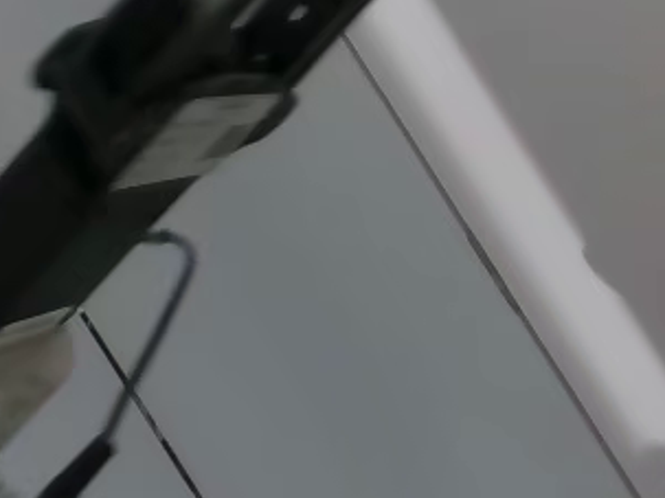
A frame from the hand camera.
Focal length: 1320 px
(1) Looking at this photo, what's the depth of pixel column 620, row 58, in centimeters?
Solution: 57
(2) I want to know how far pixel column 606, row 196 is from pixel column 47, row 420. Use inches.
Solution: 20
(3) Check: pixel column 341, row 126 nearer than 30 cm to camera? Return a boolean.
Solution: false
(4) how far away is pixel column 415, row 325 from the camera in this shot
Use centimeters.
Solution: 75
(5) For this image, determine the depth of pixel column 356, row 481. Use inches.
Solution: 34
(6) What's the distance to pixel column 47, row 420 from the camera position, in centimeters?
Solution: 96
